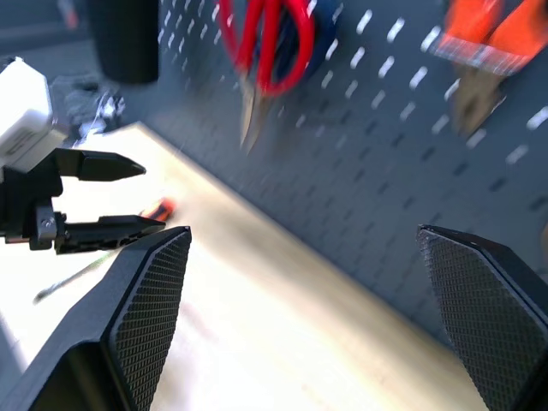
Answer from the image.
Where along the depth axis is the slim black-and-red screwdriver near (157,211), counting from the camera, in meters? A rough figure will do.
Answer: 0.44
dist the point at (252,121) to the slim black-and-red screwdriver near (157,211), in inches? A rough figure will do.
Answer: 7
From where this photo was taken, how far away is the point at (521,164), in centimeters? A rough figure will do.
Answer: 19
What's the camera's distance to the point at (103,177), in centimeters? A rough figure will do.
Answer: 29
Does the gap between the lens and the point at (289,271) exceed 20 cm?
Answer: Yes.
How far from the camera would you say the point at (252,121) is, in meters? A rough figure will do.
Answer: 0.35
